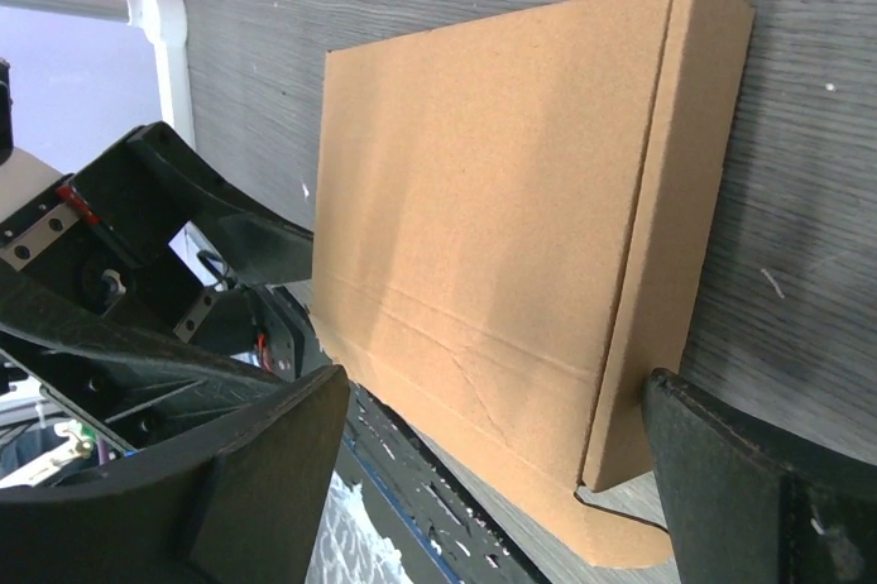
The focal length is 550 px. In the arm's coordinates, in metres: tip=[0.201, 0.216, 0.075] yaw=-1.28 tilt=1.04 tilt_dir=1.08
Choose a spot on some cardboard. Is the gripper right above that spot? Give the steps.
Cardboard: at (525, 127)
Going straight down, the gripper lands at: (540, 362)
Offset right in the picture ≈ -0.015 m
Offset up in the picture ≈ 0.068 m
Picture right, in the arm's axes = (cos(yaw), sin(yaw)) = (cos(-1.28), sin(-1.28)) = (0.287, -0.958)
Picture up, in the arm's axes = (-sin(yaw), cos(yaw)) = (0.958, 0.287)
Move = offset right · picture right + offset up · picture up = -0.015 · (0.287, -0.958) + 0.068 · (0.958, 0.287) = (0.061, 0.034) m
New position = tip + move = (0.201, 0.216) + (0.061, 0.034) = (0.262, 0.250) m
Distance to move = √(0.061² + 0.034²) = 0.070 m
Lined up (within 0.02 m)? 0.070 ≥ 0.02, so no
